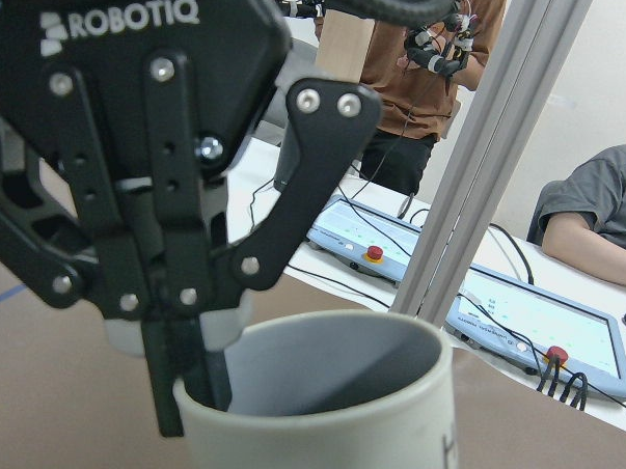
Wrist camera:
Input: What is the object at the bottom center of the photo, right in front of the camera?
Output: It is a white cup.
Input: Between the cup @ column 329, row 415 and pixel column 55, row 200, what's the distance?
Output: 110 mm
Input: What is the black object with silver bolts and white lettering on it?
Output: It is a Robotiq robot gripper.
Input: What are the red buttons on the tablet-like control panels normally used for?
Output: Stopping a machine in an emergency
